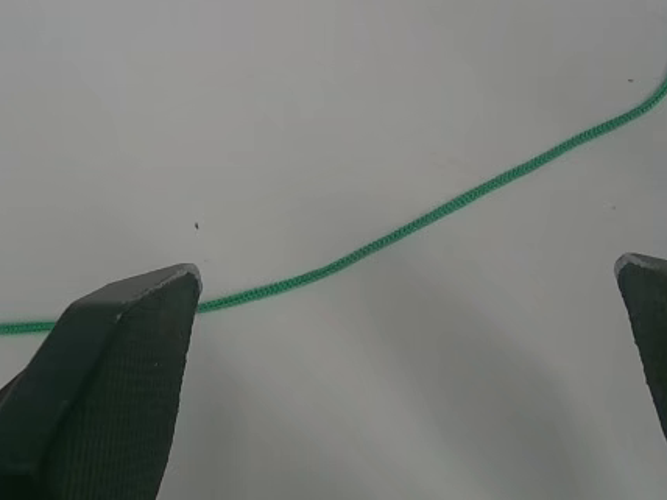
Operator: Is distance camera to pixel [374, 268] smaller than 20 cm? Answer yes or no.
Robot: yes
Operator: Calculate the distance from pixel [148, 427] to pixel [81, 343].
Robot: roughly 1.8 cm
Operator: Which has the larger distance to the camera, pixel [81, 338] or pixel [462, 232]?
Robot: pixel [462, 232]
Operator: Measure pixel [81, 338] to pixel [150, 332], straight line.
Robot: roughly 1.3 cm
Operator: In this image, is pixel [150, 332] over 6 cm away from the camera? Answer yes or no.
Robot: yes
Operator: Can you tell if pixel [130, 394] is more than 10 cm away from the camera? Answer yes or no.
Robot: no
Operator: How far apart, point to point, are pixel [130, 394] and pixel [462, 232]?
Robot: roughly 11.0 cm
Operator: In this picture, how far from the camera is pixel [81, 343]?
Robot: roughly 6.8 cm
